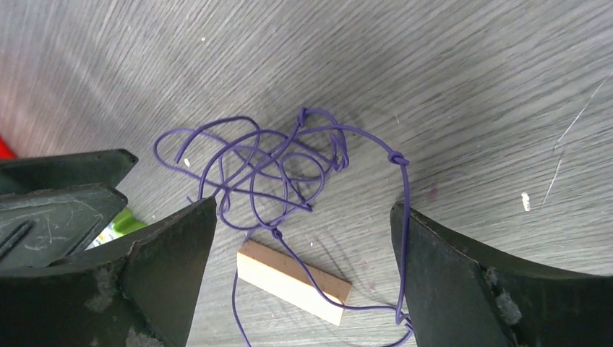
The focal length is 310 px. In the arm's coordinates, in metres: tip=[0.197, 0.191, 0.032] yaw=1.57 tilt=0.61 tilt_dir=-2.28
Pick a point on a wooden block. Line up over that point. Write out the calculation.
Wooden block: at (269, 269)
Where the gripper would land: (321, 189)
Gap right in the picture ≈ -0.028 m
Gap up in the picture ≈ -0.059 m
Picture right, in the arm's axes = (cos(yaw), sin(yaw)) = (cos(1.57), sin(1.57)) = (0.001, 1.000)
Picture up, in the arm's axes = (-sin(yaw), cos(yaw)) = (-1.000, 0.001)
Move = gap right × picture right + gap up × picture up = -0.028 × (0.001, 1.000) + (-0.059) × (-1.000, 0.001) = (0.059, -0.028) m
Target = tip + move = (0.197, 0.191) + (0.059, -0.028) = (0.256, 0.163) m
Length of the move = √(0.059² + (-0.028)²) = 0.065 m
Lined up before the move (within 0.02 m)? 0.065 ≥ 0.02, so no
